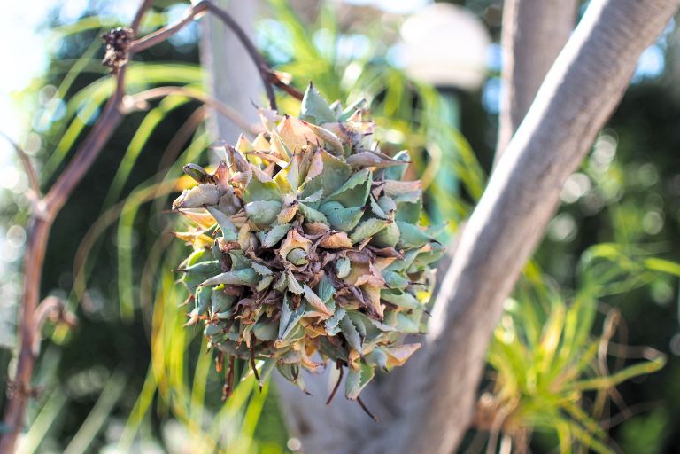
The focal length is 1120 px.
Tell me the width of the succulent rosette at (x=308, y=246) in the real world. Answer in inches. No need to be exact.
5
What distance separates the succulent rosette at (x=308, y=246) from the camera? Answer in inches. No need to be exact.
22
